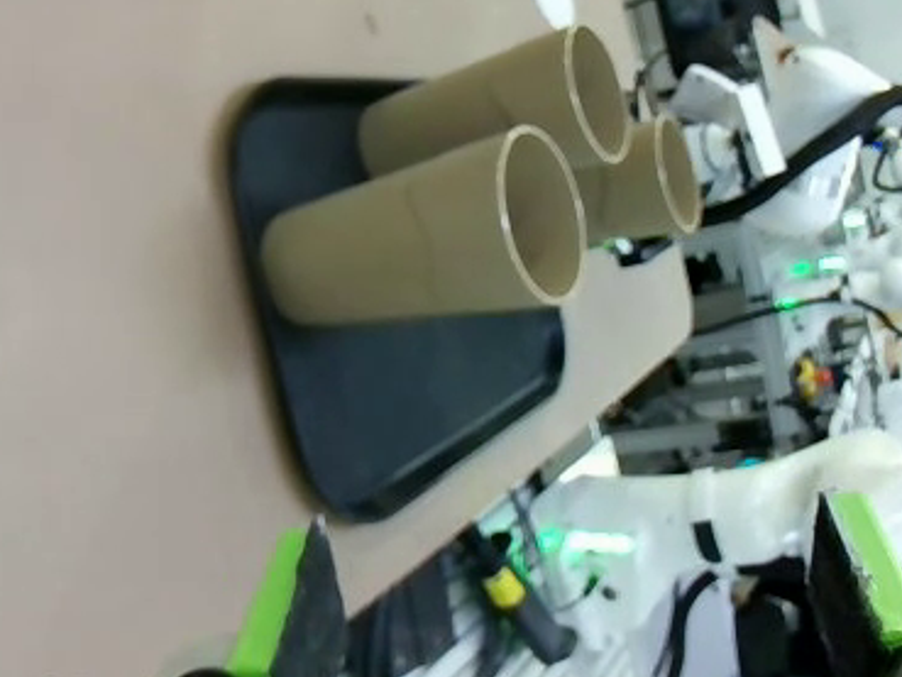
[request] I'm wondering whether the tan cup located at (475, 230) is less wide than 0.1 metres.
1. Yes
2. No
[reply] 1.
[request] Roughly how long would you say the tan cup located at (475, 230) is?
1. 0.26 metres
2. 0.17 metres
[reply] 2.
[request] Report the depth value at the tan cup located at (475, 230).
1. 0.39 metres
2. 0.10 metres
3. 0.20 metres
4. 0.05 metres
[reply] 1.
